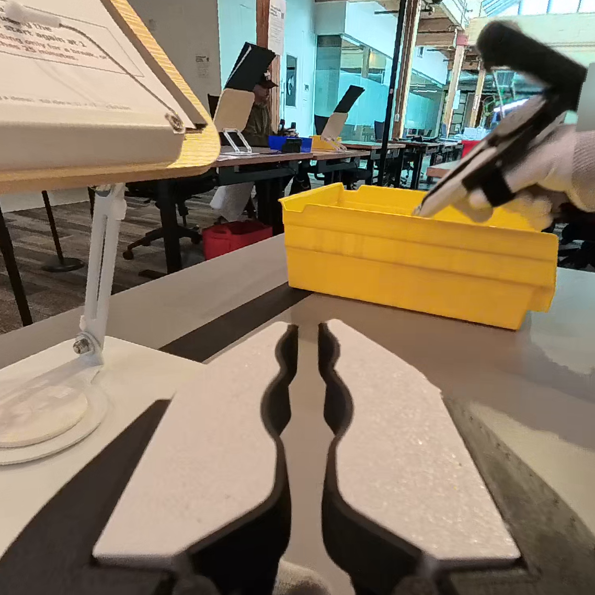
Q: distance from point (449, 445) to point (123, 422)? [centimetres] Roughly is fine. Tell me briefly.
A: 25 centimeters or so.
Q: How far is point (534, 540) from where the picture was taken? [centimetres] Roughly is fine. Answer in a sentence.
A: That's 6 centimeters.
Q: Judge whether point (155, 479) lies more than 10 centimeters away from the camera. Return a boolean.
A: False
Q: So how far away from us is point (203, 286) in this picture? [centimetres] Roughly is fine. Tell me briefly.
A: Estimated at 53 centimeters.
Q: Quick one: depth of point (123, 422)? [centimetres] Roughly is fine. Tell me briefly.
A: Depth: 27 centimeters.
Q: Give me the depth of point (176, 523). [centimetres] Roughly is fine. Tell me briefly.
A: Approximately 6 centimeters.
